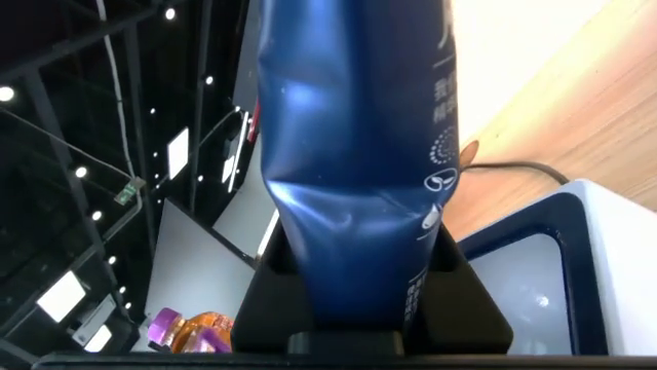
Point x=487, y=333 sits 0.07m from the camera.
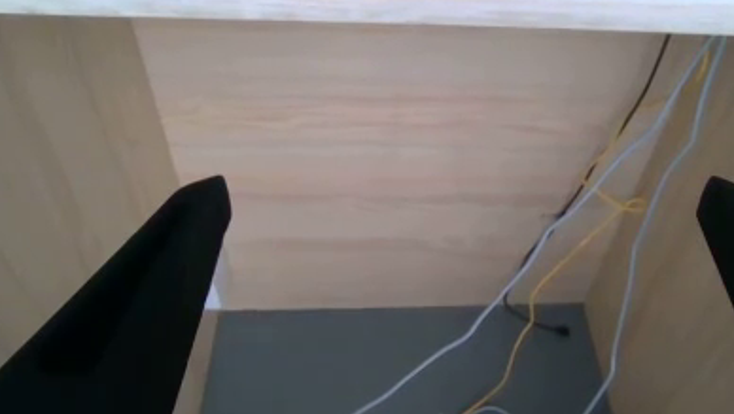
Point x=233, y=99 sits 0.87m from the camera.
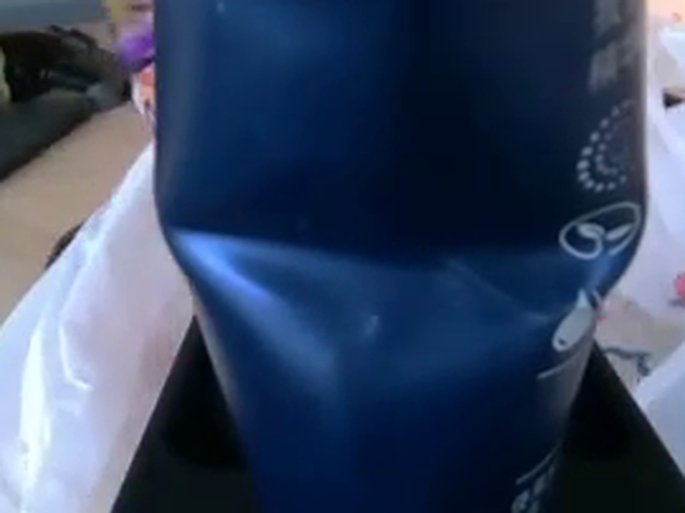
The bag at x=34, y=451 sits 0.27m from the camera.
